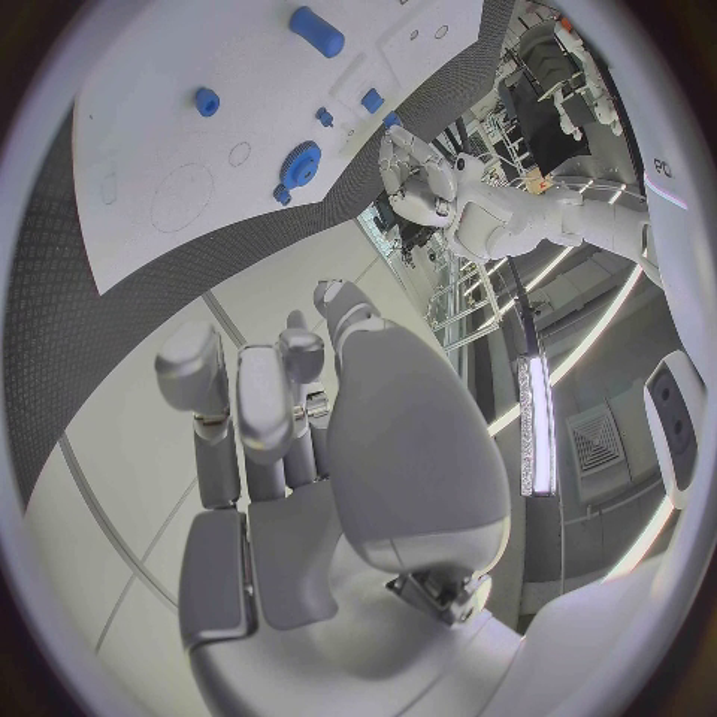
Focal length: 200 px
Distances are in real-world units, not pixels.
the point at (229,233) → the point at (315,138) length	167 mm
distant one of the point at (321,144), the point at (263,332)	the point at (263,332)
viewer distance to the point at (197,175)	123 mm
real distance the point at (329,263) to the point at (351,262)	191 mm
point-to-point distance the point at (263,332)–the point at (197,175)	895 mm
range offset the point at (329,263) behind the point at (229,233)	1040 mm
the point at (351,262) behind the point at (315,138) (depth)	1191 mm
